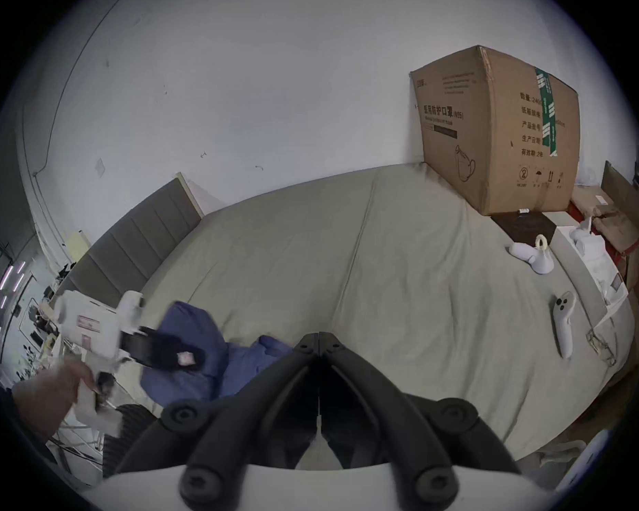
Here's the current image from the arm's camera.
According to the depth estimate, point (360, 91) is 0.715 metres from the camera.
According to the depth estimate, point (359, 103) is 0.758 metres from the camera.
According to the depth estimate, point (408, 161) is 0.919 metres from the camera.
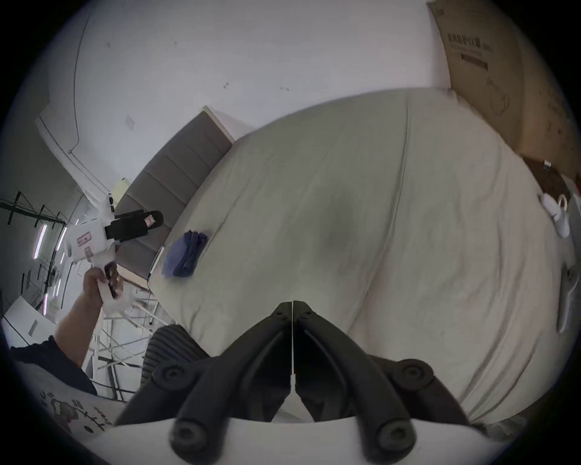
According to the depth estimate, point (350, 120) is 0.542 metres from the camera.
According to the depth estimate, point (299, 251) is 0.348 metres from the camera.
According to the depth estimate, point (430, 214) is 0.246 metres from the camera.
